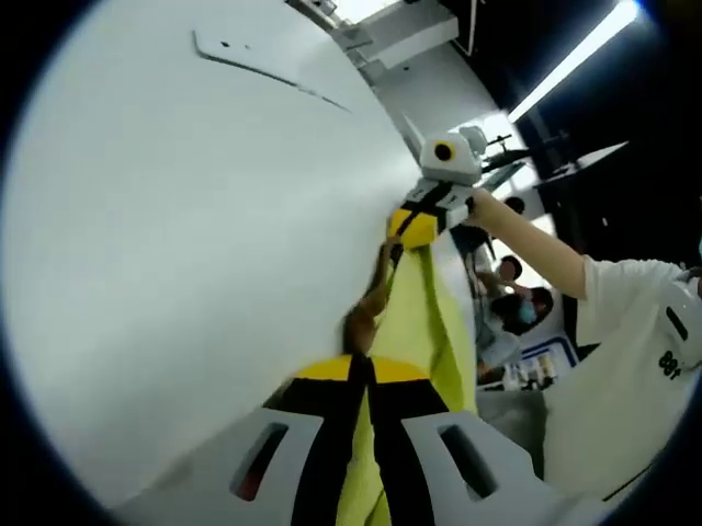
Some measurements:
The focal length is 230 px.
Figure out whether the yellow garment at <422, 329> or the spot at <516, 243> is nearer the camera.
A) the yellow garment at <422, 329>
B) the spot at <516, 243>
A
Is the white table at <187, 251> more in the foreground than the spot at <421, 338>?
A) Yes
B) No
A
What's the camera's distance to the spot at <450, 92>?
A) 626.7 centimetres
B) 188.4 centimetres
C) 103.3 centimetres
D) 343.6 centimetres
D
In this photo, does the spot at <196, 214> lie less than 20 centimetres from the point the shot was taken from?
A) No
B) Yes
B
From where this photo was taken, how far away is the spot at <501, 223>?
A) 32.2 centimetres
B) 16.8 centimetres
A
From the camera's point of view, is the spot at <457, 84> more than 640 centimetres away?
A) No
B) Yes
A
